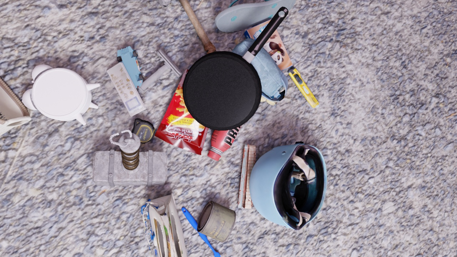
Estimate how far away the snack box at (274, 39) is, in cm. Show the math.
Edge pixels: (254, 26), (289, 67)
Actual size across the view ≈ 15.9 cm
Size in the image = sqrt((289 - 254)^2 + (67 - 26)^2) = 54 px
Focal length ≈ 330 px
Depth = focal length * actual size / size in the image = 330 * 15.9 / 54 = 97.2 cm
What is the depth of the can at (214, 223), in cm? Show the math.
Edge pixels: (200, 213), (232, 228)
Actual size across the view ≈ 9.5 cm
Size in the image = sqrt((232 - 200)^2 + (228 - 213)^2) = 35 px
Depth = focal length * actual size / size in the image = 330 * 9.5 / 35 = 89.6 cm
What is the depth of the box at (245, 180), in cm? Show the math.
Edge pixels: (249, 144), (244, 208)
Actual size across the view ≈ 18.4 cm
Size in the image = sqrt((249 - 244)^2 + (208 - 144)^2) = 64 px
Depth = focal length * actual size / size in the image = 330 * 18.4 / 64 = 94.9 cm
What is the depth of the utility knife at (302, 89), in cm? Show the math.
Edge pixels: (290, 67), (316, 107)
Actual size across the view ≈ 14.6 cm
Size in the image = sqrt((316 - 290)^2 + (107 - 67)^2) = 48 px
Depth = focal length * actual size / size in the image = 330 * 14.6 / 48 = 100.4 cm
